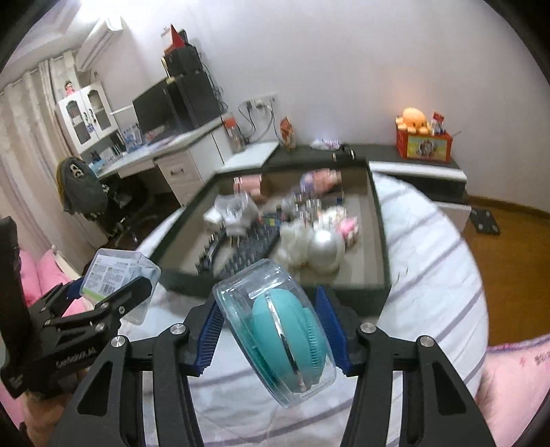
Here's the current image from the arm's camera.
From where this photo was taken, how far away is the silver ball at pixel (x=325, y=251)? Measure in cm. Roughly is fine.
21 centimetres
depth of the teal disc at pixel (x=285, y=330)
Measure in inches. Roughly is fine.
3 inches
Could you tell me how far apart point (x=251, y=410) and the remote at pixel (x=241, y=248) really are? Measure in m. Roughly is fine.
0.19 metres
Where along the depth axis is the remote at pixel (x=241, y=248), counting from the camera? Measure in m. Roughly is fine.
0.27 metres
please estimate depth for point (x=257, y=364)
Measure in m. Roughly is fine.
0.08 metres
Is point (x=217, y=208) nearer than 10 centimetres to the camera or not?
Nope
